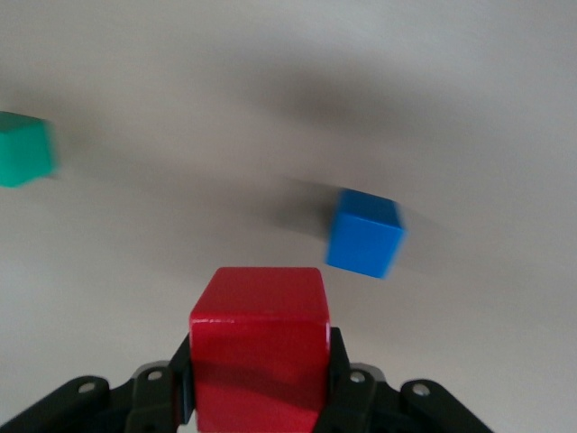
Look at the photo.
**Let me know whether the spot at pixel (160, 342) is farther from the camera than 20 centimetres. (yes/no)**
Yes.

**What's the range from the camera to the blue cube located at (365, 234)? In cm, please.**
Maybe 26.8 centimetres.

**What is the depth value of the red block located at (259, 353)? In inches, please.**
That's 5.0 inches.

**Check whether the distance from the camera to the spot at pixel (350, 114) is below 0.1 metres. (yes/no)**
No.

